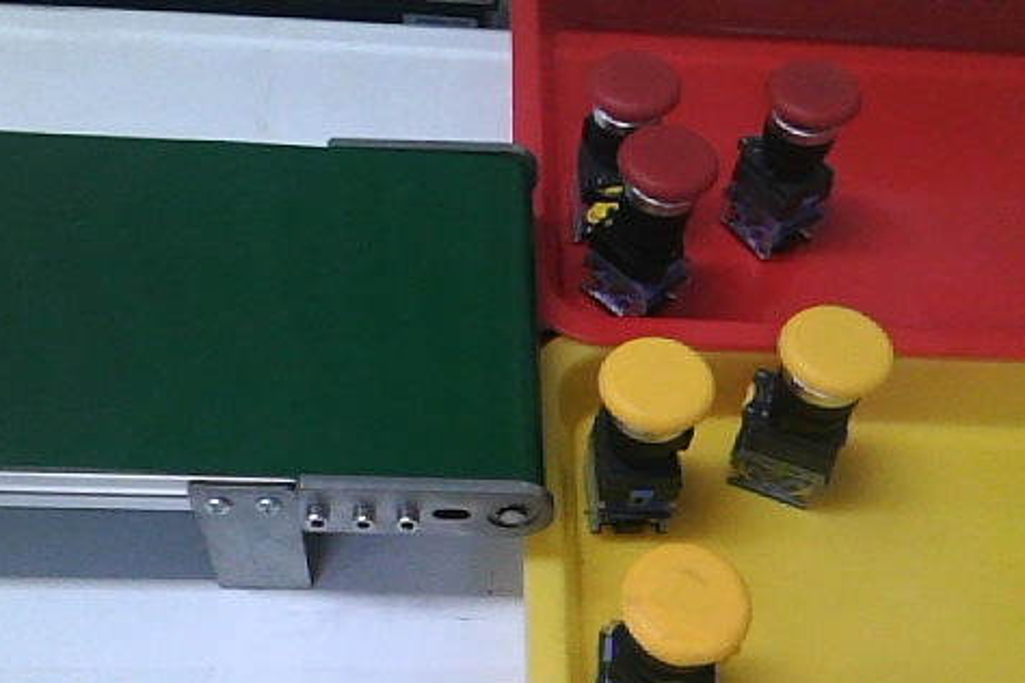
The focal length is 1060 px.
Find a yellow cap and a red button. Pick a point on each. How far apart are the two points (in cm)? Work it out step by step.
Yellow cap: pixel (686, 606), depth ≈ 30.3 cm
Red button: pixel (634, 85), depth ≈ 41.8 cm
Difference in the image plane ≈ 19.2 cm
Depth difference = 41.8 - 30.3 = 11.5 cm
Straight-line distance = √(difference in the image plane² + depth difference²) = √(19.2² + 11.5²) = 22.4 cm
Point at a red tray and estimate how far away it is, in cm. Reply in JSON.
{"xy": [993, 225], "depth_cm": 49.4}
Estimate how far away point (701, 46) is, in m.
0.554
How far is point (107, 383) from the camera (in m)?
0.341
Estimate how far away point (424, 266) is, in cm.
37.4
